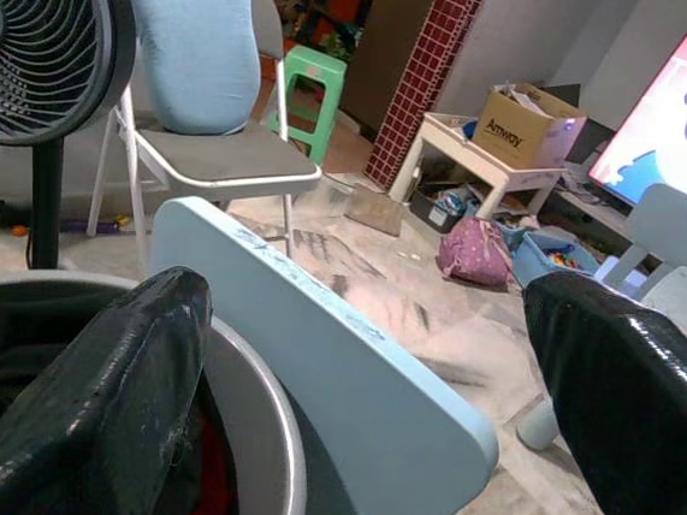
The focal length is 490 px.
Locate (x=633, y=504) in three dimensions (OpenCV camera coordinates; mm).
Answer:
(44, 37, 74)

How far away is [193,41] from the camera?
103.4 cm

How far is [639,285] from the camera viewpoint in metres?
1.543

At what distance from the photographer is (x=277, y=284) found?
0.417 m

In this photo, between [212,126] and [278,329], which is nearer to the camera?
[278,329]

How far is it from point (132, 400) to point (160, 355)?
1.0 cm

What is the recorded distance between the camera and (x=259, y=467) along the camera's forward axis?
379 millimetres

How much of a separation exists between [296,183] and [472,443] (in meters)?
0.848

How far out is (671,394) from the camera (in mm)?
65

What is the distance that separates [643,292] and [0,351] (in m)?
1.609

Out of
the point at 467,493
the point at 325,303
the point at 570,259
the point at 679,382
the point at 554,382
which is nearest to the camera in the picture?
the point at 679,382

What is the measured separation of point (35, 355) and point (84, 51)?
343 mm

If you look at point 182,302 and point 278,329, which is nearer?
point 182,302

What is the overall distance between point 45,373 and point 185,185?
0.938 m

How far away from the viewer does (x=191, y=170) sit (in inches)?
38.50

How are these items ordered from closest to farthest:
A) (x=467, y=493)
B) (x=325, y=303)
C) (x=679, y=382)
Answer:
(x=679, y=382) → (x=467, y=493) → (x=325, y=303)

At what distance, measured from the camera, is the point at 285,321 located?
0.418 metres

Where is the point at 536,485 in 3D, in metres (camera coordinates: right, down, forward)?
(0.454, 0.538, 1.153)

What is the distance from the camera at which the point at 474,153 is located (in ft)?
5.999

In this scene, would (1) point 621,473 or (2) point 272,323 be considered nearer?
(1) point 621,473

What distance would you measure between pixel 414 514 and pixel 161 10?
40.03 inches

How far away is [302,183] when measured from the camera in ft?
3.695

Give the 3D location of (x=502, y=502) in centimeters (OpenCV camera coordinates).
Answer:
(35.3, 54.5, 108.5)
